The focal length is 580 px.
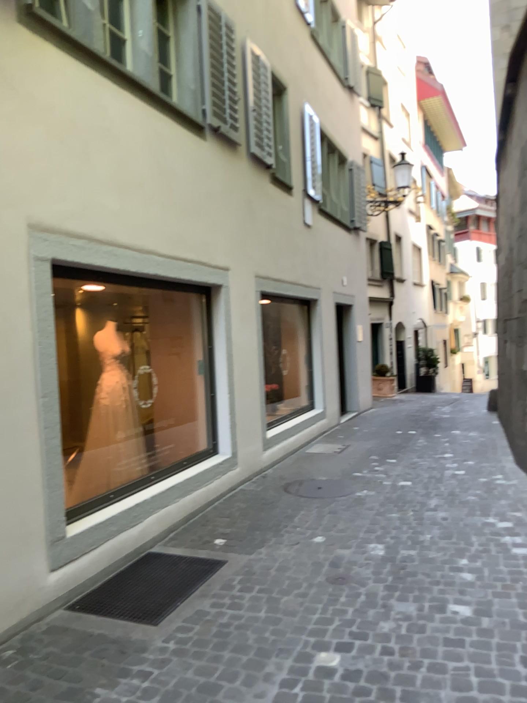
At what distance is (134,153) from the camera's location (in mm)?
4340

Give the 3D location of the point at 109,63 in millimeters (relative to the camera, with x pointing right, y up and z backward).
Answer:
(-1084, 2005, -4059)

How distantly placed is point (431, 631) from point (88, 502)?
7.82 ft

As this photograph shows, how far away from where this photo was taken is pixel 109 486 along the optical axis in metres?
4.26

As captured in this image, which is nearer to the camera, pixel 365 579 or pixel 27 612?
pixel 27 612

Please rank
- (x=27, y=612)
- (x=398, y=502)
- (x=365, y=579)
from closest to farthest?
(x=27, y=612)
(x=365, y=579)
(x=398, y=502)

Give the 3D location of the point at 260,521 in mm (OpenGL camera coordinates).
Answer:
(-31, -1390, -4676)

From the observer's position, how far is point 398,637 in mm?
2834

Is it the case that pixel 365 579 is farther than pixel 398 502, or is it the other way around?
pixel 398 502

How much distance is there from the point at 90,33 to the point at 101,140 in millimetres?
681

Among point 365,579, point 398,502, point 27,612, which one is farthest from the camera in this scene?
point 398,502

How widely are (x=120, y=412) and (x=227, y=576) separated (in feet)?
4.94

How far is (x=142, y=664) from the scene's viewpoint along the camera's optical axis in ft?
9.07

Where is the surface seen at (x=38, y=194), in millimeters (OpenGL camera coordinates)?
(-1326, 905, -3396)

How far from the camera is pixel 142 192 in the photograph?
4.42m

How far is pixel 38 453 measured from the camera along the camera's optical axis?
3.31 metres

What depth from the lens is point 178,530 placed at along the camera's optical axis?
4547mm

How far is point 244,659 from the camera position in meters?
2.76

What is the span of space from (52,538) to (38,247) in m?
1.70

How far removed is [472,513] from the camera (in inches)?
180

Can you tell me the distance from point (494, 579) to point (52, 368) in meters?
2.89

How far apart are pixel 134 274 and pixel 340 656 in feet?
9.50

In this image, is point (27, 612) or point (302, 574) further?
point (302, 574)
